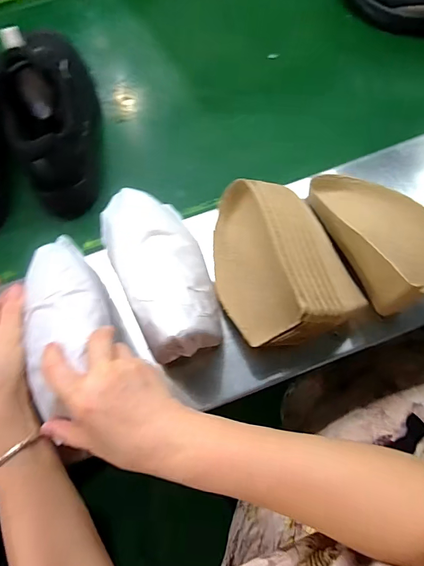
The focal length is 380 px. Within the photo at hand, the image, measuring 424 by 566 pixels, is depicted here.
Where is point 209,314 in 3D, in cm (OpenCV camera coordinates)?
(-0.2, 3.2, 38.7)

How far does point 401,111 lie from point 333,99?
0.149 m

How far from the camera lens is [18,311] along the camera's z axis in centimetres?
39.2

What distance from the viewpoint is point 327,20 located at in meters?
0.844

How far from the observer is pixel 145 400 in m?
0.297

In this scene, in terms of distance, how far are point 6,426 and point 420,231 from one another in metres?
0.483

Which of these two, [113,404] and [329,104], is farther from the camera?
[329,104]

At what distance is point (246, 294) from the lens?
1.405ft

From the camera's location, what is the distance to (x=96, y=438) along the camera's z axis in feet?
0.952

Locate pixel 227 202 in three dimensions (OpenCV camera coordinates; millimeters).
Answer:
(19, -95, 446)

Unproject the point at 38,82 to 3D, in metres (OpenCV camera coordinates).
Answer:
(-0.213, -0.246, 0.464)

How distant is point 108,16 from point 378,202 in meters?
0.607

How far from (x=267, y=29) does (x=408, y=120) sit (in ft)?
1.238

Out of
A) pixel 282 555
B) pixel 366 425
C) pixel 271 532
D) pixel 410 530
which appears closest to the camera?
pixel 410 530

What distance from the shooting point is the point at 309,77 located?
2.816ft

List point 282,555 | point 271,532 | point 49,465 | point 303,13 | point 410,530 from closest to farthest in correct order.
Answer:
point 410,530, point 282,555, point 49,465, point 271,532, point 303,13

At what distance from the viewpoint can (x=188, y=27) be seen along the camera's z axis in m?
0.809

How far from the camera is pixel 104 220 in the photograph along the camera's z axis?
43.4cm

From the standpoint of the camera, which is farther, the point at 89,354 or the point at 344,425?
the point at 344,425

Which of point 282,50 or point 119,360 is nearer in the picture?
point 119,360

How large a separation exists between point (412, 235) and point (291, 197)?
0.498ft

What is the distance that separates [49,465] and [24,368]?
0.095 metres

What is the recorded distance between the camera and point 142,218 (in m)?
0.413
